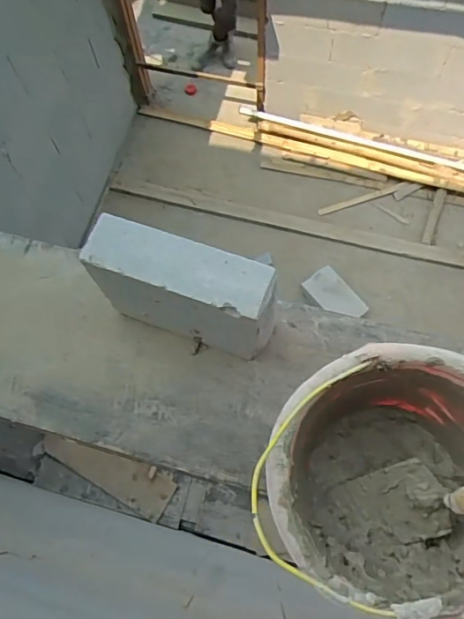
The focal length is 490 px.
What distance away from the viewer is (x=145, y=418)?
736mm

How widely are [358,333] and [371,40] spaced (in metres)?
2.226

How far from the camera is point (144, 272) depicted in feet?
1.995

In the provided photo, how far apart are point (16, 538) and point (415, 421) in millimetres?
918

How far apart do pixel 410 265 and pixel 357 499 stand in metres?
2.385

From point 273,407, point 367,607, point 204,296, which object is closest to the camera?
point 367,607

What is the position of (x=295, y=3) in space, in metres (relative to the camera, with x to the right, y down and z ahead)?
(0.306, -1.466, 2.346)

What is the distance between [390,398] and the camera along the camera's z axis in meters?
0.669

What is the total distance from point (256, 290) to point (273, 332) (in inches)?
7.98

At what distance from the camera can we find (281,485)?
52.6 cm

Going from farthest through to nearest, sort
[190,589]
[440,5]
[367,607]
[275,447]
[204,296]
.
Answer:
[440,5]
[190,589]
[204,296]
[275,447]
[367,607]

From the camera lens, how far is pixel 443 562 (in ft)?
1.855

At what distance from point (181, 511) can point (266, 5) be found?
2442 millimetres

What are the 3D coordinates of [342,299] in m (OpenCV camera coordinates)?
(0.588, -0.054, 2.605)

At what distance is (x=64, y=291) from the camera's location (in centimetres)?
82.4

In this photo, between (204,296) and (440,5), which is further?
(440,5)

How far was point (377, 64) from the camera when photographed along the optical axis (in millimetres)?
2578

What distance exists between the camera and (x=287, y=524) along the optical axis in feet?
1.669

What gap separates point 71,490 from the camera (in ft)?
7.152

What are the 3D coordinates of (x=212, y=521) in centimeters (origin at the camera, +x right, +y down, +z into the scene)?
(-8.8, 94.0, 217.2)

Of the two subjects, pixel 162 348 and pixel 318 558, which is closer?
pixel 318 558

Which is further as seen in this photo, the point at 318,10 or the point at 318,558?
the point at 318,10

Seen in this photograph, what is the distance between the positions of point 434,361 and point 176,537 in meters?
1.791
